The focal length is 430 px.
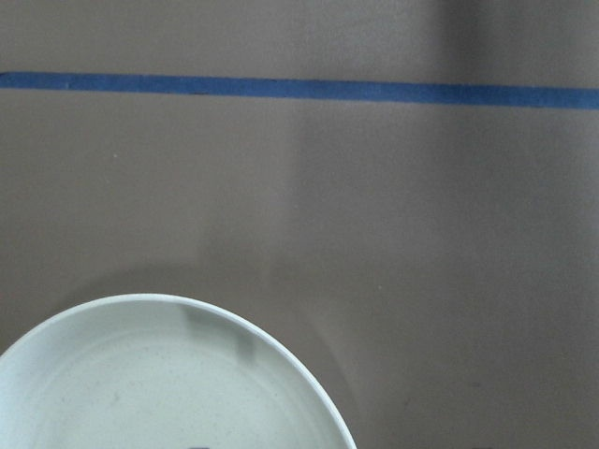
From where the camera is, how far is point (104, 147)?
22.9 centimetres

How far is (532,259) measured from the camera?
0.655 feet

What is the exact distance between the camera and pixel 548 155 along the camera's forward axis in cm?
20.2

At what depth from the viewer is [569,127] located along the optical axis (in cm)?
20.2

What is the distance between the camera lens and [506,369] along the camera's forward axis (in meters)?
0.20

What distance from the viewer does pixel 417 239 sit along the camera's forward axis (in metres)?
0.21

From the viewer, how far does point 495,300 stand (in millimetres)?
200

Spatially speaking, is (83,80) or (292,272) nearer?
(292,272)

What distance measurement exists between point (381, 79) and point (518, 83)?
6.5 centimetres

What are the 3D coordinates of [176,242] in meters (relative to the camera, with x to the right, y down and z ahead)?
(-0.063, 0.010, 0.220)

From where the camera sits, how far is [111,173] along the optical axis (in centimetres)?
22.7

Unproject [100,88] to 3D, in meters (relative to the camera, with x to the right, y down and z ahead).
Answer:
(-0.107, -0.072, 0.231)

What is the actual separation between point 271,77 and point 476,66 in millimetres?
100

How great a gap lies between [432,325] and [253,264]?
91 millimetres

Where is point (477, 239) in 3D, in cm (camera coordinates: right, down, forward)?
(8.3, 0.8, 20.3)

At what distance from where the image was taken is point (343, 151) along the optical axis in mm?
213

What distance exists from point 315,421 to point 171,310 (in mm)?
83

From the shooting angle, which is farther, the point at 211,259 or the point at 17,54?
the point at 17,54

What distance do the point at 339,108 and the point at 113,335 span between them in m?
0.16

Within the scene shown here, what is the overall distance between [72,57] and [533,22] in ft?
0.78
